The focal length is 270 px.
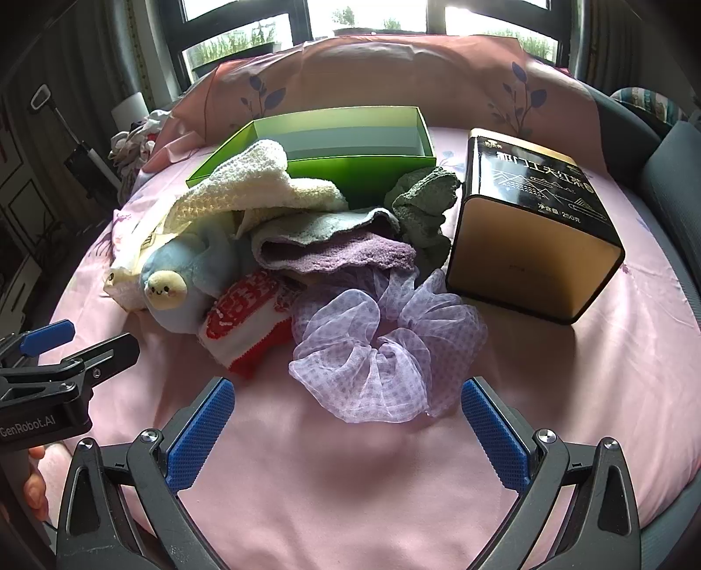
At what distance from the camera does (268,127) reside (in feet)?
1.200

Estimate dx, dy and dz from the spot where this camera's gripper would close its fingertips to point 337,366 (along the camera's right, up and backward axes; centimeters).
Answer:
(-0.7, 0.3, -0.3)

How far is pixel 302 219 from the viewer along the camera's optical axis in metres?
0.191

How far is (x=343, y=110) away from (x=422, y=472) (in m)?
0.441

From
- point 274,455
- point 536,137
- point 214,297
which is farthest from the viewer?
point 536,137

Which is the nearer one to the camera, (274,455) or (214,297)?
(274,455)

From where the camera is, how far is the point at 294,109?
48.7 centimetres

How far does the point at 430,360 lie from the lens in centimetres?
14.2

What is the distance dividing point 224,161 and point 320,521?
15.97 inches

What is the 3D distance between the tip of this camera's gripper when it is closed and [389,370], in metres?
0.020

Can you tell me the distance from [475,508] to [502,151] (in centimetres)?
25.8

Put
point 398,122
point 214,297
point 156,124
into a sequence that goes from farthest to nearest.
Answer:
point 156,124, point 398,122, point 214,297

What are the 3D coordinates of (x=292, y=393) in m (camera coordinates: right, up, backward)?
(-0.037, -0.062, -0.169)

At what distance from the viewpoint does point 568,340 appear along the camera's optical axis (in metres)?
0.164

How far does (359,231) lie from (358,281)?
42 millimetres

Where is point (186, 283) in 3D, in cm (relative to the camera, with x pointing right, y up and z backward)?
(-10.4, 1.1, -15.2)

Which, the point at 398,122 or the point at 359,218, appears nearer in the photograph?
the point at 359,218

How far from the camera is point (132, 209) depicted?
1.239 feet

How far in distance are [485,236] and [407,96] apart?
47.6 cm

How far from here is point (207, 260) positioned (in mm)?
159

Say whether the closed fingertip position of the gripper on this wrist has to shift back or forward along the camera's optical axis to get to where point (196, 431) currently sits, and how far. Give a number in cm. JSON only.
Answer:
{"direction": "back", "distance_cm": 5.7}

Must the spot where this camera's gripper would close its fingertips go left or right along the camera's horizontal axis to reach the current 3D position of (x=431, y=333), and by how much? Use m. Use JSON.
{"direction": "right", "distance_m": 0.046}

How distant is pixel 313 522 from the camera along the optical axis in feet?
0.381

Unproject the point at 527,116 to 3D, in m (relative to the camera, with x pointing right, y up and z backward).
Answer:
(0.384, 0.393, -0.382)

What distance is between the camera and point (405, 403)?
0.121m

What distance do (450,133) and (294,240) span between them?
0.426 m

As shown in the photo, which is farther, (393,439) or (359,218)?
(359,218)
